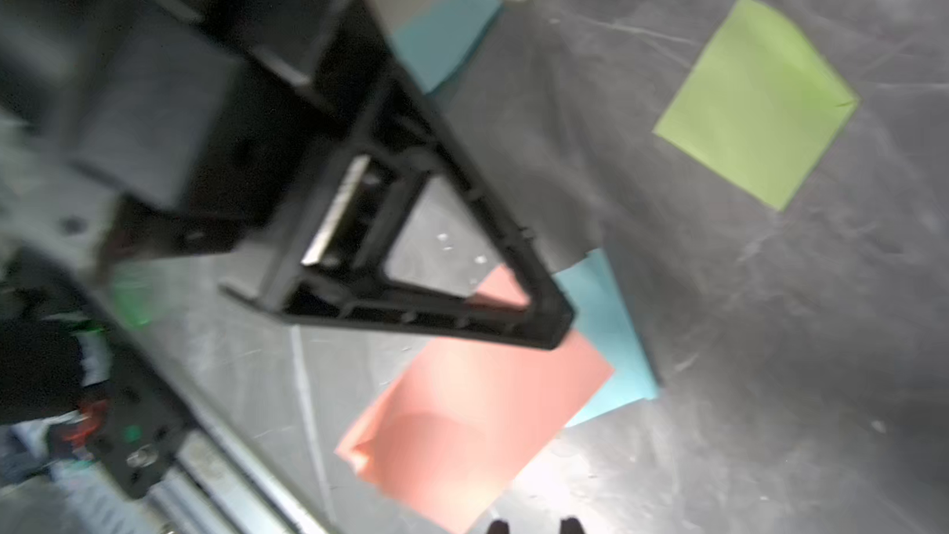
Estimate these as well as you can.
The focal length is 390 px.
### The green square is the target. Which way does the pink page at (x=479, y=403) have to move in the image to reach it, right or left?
right

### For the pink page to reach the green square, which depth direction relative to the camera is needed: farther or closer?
farther

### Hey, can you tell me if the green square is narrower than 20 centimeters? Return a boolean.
true

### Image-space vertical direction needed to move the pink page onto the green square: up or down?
up

